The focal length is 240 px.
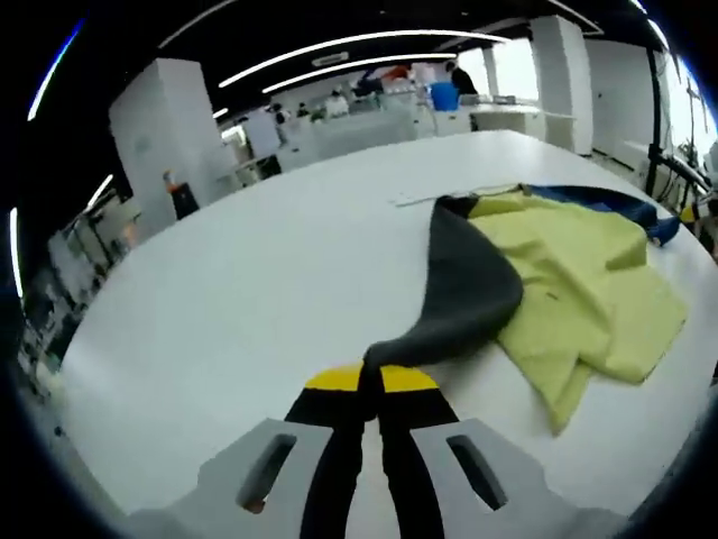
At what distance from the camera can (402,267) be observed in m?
0.30

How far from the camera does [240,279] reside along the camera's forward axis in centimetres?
37.3

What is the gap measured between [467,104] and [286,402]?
357.2 centimetres

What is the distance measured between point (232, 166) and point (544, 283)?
2.70m

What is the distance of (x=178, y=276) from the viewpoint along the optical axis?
0.46 metres

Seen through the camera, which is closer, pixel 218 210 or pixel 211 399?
pixel 211 399

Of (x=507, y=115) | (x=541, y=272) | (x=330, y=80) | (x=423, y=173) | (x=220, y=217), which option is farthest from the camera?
(x=330, y=80)

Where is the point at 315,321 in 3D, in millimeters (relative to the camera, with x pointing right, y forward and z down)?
(-61, 264, 65)

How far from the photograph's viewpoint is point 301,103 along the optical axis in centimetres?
480.4

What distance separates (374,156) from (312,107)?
562.0 centimetres

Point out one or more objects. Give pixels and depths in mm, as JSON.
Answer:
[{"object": "white tabletop", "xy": [258, 292], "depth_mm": 331}]

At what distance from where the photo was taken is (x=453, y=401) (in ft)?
0.53

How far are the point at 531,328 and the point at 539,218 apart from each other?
22.0 cm

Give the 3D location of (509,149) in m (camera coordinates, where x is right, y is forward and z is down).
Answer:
(0.474, 0.632, -0.386)

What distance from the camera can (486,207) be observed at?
13.40 inches

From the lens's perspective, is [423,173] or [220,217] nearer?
[423,173]

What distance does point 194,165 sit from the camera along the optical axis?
2004 millimetres

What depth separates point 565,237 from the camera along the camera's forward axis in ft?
0.86
